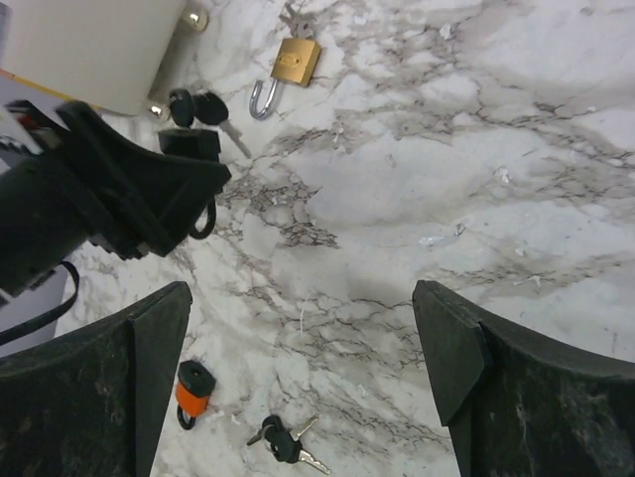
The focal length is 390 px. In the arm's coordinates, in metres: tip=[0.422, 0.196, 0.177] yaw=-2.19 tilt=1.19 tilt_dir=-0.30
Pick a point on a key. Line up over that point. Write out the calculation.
Key: at (305, 457)
Where the gripper would land: (445, 302)
Error right in the picture: about -0.133 m
Error up in the picture: about -0.127 m
Picture right, in the arm's axes = (cos(yaw), sin(yaw)) = (cos(-2.19), sin(-2.19)) = (-0.580, -0.814)
Picture up, in the arm's axes = (-sin(yaw), cos(yaw)) = (0.814, -0.580)
Move = error right * picture right + error up * picture up = -0.133 * (-0.580, -0.814) + (-0.127) * (0.814, -0.580) = (-0.026, 0.182) m
Target = tip + move = (0.422, 0.196) + (-0.026, 0.182) = (0.396, 0.378) m
Length of the move = sqrt((-0.026)^2 + 0.182^2) = 0.184 m
Lined up to begin with (within 0.02 m)? 0.184 >= 0.02, so no
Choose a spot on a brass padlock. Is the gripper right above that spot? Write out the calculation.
Brass padlock: at (296, 60)
Where the gripper would land: (445, 302)
Error right in the picture: about -0.114 m
Error up in the picture: about 0.226 m
Picture right, in the arm's axes = (cos(yaw), sin(yaw)) = (cos(-2.19), sin(-2.19)) = (-0.580, -0.814)
Picture up, in the arm's axes = (-sin(yaw), cos(yaw)) = (0.814, -0.580)
Move = error right * picture right + error up * picture up = -0.114 * (-0.580, -0.814) + 0.226 * (0.814, -0.580) = (0.250, -0.038) m
Target = tip + move = (0.422, 0.196) + (0.250, -0.038) = (0.672, 0.158) m
Length of the move = sqrt(0.250^2 + (-0.038)^2) = 0.253 m
Lined up (within 0.02 m)? 0.253 >= 0.02, so no
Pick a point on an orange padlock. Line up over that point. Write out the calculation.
Orange padlock: at (196, 383)
Where the gripper would land: (445, 302)
Error right in the picture: about -0.258 m
Error up in the picture: about -0.074 m
Picture right, in the arm's axes = (cos(yaw), sin(yaw)) = (cos(-2.19), sin(-2.19)) = (-0.580, -0.814)
Picture up, in the arm's axes = (-sin(yaw), cos(yaw)) = (0.814, -0.580)
Move = error right * picture right + error up * picture up = -0.258 * (-0.580, -0.814) + (-0.074) * (0.814, -0.580) = (0.089, 0.253) m
Target = tip + move = (0.422, 0.196) + (0.089, 0.253) = (0.511, 0.449) m
Length of the move = sqrt(0.089^2 + 0.253^2) = 0.268 m
Lined up to begin with (within 0.02 m)? 0.268 >= 0.02, so no
